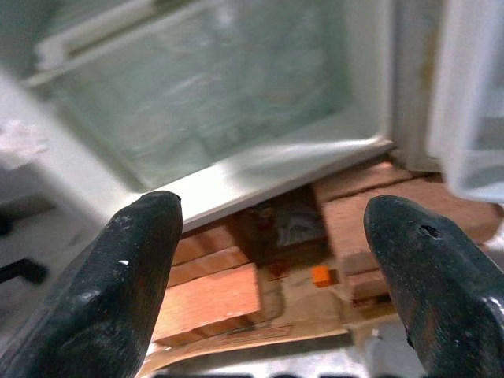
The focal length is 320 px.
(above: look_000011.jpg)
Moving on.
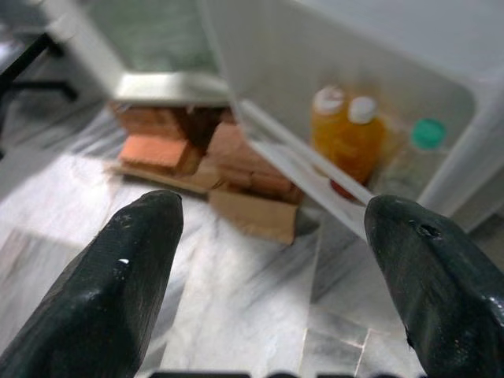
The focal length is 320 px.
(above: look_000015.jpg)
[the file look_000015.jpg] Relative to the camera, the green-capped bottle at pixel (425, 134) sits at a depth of 32.4 cm.
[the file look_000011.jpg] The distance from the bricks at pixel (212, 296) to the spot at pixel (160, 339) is 11.3 cm.
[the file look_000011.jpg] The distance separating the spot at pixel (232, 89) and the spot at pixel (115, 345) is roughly 40.5 cm.
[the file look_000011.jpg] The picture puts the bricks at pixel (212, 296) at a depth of 54.4 cm.
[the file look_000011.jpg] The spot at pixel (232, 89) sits 43.1 cm from the camera.
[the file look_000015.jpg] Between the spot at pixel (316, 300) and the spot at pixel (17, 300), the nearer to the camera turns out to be the spot at pixel (316, 300).
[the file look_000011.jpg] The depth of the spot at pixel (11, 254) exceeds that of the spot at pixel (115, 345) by 83.0 cm.
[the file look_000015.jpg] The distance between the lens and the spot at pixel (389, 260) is 8.7 cm.
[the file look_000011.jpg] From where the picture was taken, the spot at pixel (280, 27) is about 38.7 cm away.
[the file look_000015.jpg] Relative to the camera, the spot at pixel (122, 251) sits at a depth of 6.2 cm.
